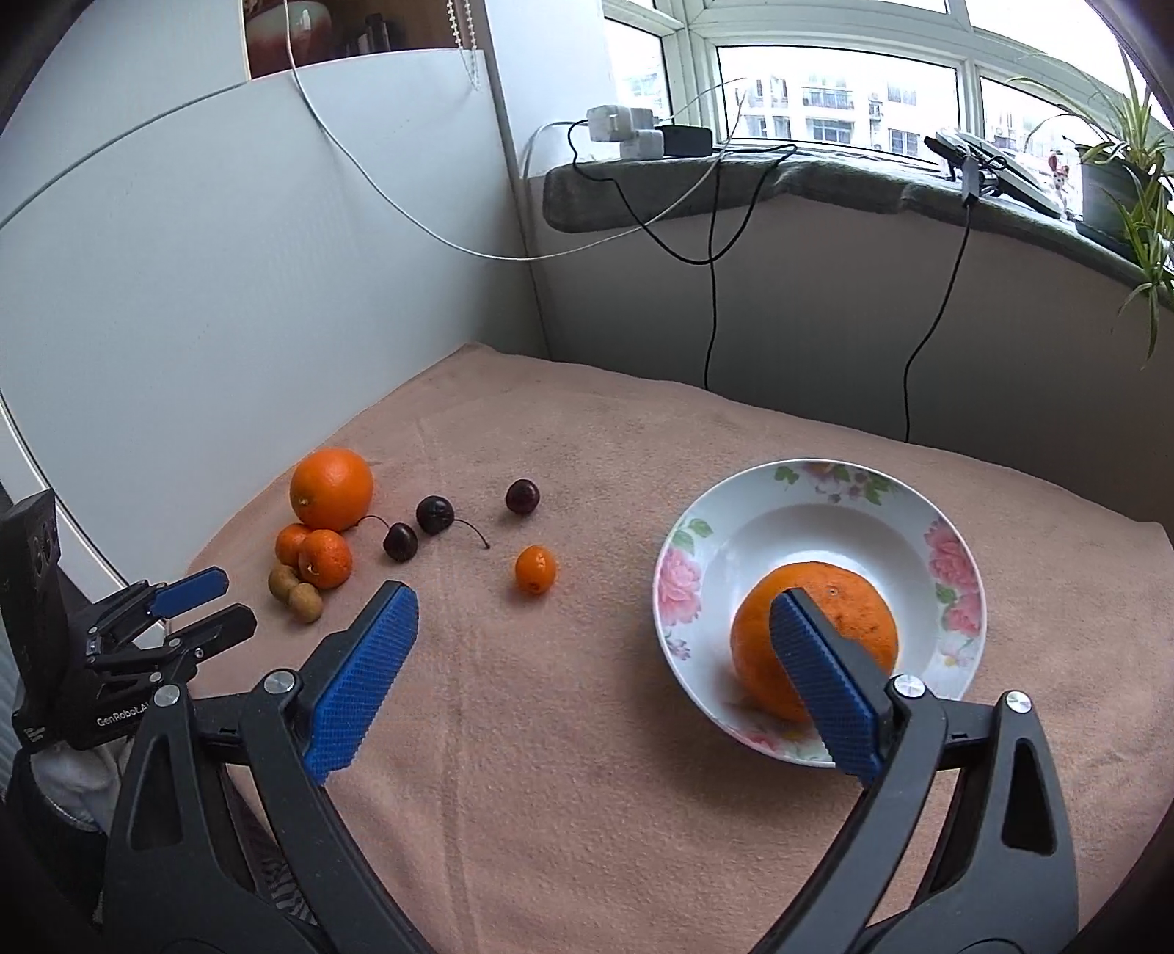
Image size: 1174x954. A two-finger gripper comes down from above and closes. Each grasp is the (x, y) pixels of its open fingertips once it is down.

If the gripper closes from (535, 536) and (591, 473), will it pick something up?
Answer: No

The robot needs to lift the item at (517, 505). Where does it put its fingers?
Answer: [[491, 498], [560, 502]]

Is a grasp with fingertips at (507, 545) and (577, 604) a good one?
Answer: Yes

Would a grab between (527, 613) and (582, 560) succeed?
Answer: No

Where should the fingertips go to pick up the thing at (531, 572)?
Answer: [[500, 589], [573, 561]]

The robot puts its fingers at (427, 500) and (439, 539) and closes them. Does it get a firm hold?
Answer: Yes

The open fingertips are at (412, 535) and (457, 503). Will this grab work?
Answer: No

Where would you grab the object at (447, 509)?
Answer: [[413, 514], [457, 523]]

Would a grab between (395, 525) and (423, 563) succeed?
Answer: Yes

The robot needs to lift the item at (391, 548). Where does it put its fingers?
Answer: [[376, 539], [437, 543]]

